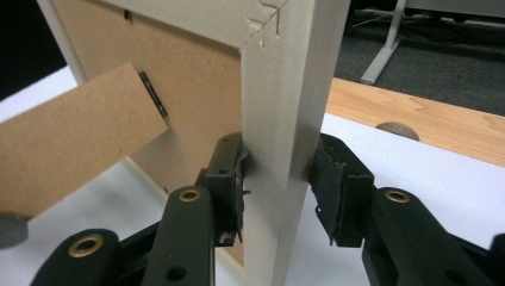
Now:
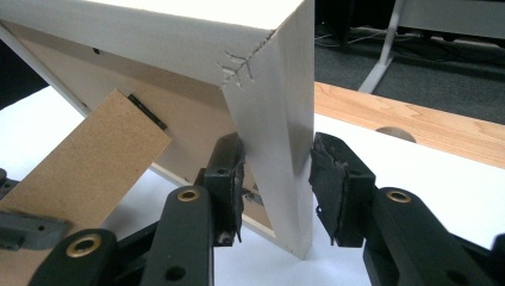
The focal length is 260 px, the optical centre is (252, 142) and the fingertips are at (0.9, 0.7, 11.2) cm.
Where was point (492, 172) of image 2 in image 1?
[500, 173]
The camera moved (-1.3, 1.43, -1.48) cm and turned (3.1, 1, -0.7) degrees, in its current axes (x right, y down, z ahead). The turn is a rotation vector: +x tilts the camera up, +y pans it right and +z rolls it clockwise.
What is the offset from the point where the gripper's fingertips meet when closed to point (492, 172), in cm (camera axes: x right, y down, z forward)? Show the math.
Same point in image 1: (500, 173)
Lens distortion: small
Corrected for the turn = (500, 173) rotated by (-3.1, -1, 0.7) degrees = (493, 190)
Disparity in y = 190 − 172 = 18 px
Pixels from centre = 190 − 142 = 48 px
Depth = (focal length × move down − pixels from centre × move ahead) ÷ disparity = (260 × 1.43 − 48 × (-1.48)) ÷ 18 = (371.8 − (-71.04)) ÷ 18 = 442.84 ÷ 18 = 24.6 cm
Right of the camera ≈ 23.0 cm
Down from the camera ≈ 2.8 cm
From the fingertips = (right, down, depth) − fingertips = (23.0, 2.8, 24.6) − (0.9, 0.7, 11.2) = (22.1, 2.1, 13.4) cm
Would closing now pinch that exact spot? no
